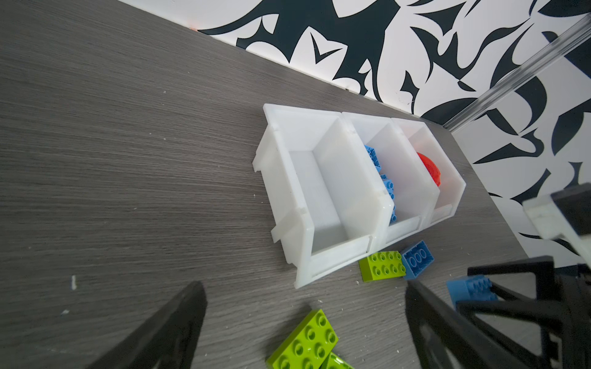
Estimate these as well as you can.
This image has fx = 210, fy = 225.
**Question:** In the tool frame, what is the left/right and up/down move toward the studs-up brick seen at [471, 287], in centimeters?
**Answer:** 18.5 centimeters right / 11.5 centimeters down

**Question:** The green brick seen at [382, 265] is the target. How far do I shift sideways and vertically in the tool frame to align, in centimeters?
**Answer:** 10.8 centimeters right / 13.5 centimeters down

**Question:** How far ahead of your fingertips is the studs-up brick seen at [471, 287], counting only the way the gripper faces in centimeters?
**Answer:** 8.6 centimeters

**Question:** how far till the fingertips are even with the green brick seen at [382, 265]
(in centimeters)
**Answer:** 13.2 centimeters

